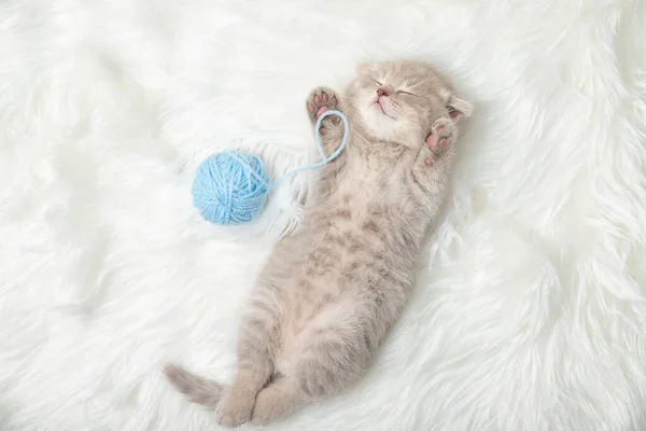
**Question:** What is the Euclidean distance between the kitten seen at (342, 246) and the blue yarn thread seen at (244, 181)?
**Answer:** Approximately 81 mm.

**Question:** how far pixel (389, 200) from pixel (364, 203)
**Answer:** Close to 17 mm.

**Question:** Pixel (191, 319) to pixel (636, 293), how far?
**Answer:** About 307 mm, straight-line.

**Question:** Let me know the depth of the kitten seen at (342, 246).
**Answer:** I'd estimate 594 mm.

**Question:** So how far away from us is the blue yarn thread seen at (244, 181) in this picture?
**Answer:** 600 mm from the camera.

